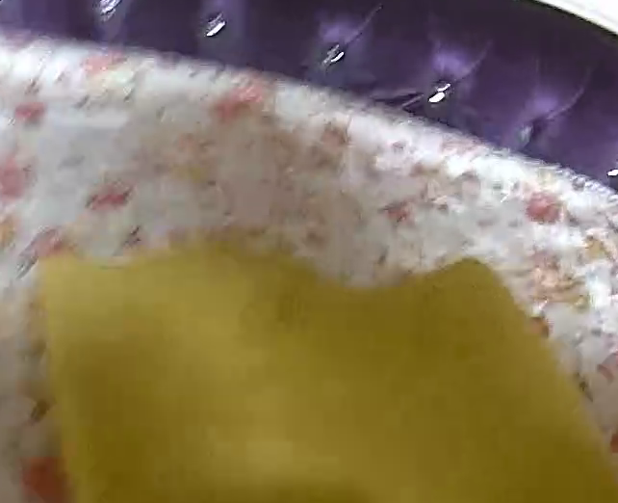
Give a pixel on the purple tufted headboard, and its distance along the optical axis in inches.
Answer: (134, 2), 23.8 inches
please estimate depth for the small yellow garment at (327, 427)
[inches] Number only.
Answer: 9.4
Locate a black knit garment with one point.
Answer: no black knit garment in view
